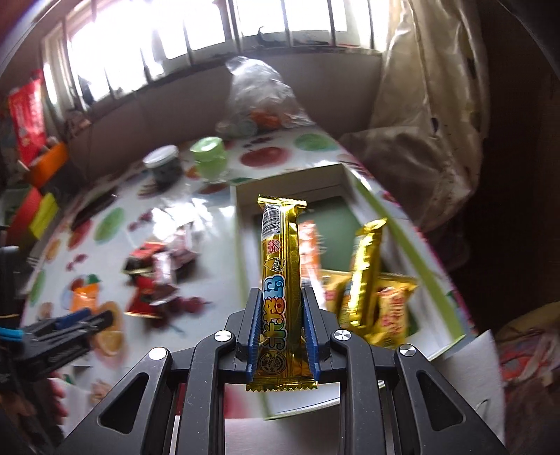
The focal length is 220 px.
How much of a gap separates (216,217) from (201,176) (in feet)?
0.364

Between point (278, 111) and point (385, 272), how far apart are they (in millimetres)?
391

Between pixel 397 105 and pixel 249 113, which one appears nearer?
pixel 249 113

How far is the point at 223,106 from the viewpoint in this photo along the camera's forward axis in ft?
1.691

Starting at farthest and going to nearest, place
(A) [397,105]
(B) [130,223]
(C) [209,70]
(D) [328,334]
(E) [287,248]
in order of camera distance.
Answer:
1. (A) [397,105]
2. (C) [209,70]
3. (B) [130,223]
4. (E) [287,248]
5. (D) [328,334]

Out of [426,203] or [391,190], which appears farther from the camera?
[391,190]

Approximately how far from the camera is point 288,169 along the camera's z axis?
1.106ft

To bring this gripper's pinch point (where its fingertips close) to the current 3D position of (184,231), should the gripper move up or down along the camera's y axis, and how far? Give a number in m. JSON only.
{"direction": "up", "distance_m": 0.044}

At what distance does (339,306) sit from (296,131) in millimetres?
423

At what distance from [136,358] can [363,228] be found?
261mm

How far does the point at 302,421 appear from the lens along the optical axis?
0.109 meters

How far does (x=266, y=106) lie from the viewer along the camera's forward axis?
40.8 centimetres

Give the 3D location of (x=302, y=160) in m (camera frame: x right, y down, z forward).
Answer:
(0.040, -0.132, 0.349)

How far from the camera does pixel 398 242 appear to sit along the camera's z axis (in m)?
0.182

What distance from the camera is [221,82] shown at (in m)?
0.469

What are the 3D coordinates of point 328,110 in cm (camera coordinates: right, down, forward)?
(15.1, -39.2, 56.4)

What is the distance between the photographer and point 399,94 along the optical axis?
0.462 m

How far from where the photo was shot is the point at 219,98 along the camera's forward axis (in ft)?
1.636

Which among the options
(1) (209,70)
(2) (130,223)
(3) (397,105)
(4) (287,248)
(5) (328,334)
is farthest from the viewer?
(3) (397,105)

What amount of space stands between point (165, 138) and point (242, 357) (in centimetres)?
66.9

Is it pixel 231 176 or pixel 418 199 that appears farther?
pixel 418 199

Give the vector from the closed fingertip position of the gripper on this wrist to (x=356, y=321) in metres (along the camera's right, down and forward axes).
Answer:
(0.054, 0.022, 0.008)

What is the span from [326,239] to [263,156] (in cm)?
23.4

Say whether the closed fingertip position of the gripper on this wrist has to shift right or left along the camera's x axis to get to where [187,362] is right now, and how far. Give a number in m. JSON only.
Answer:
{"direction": "left", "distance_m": 0.036}

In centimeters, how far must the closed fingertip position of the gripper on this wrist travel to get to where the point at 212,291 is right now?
9.9

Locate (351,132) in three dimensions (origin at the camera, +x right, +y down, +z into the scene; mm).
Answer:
(236, -345, 614)

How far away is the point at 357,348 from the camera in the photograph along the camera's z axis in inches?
2.72
